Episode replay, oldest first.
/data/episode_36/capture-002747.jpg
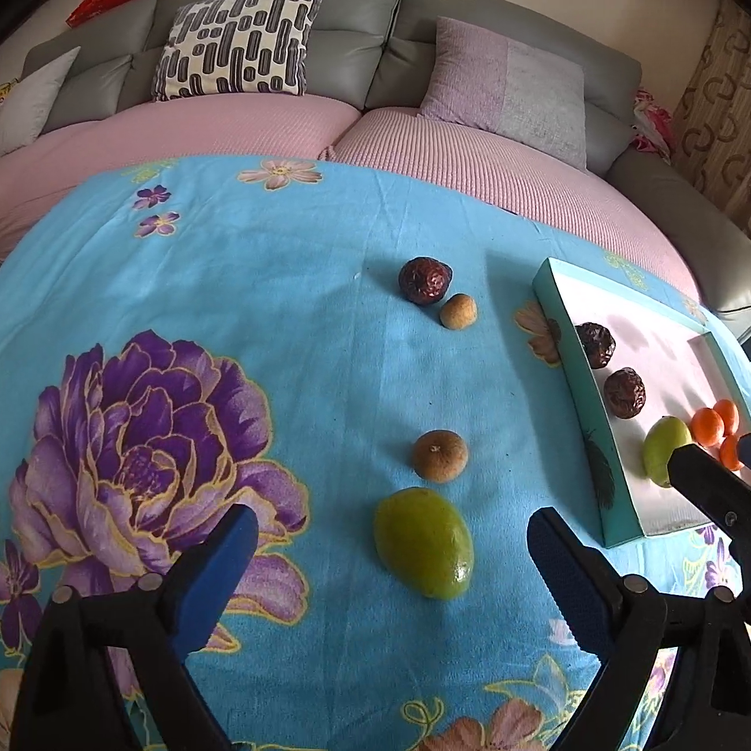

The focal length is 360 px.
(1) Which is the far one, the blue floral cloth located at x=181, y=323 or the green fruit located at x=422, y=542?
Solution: blue floral cloth
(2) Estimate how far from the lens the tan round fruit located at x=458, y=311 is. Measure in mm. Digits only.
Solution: 217
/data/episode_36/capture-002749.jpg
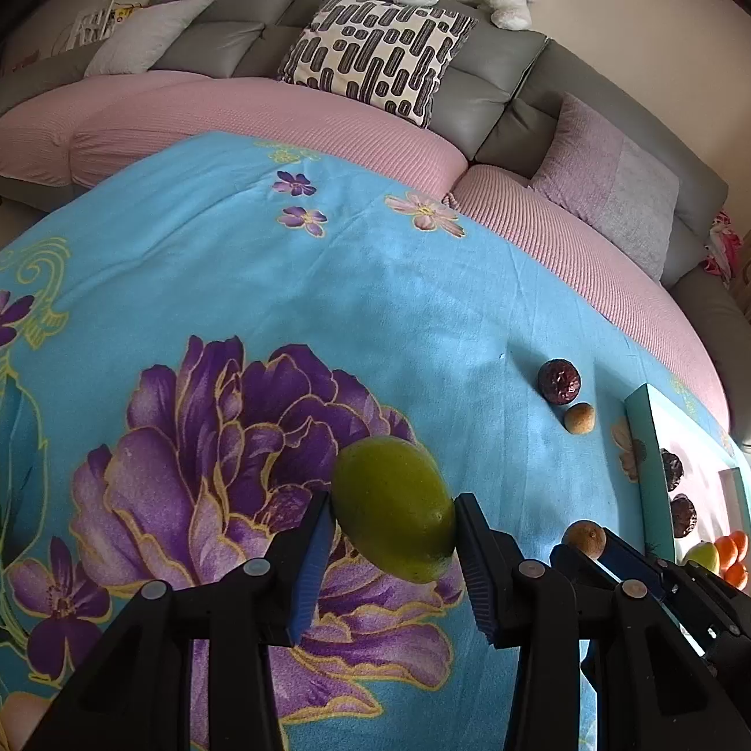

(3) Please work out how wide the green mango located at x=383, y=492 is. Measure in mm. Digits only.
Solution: 38
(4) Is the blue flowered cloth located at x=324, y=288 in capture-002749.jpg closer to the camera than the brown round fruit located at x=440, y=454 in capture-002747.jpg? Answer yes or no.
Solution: No
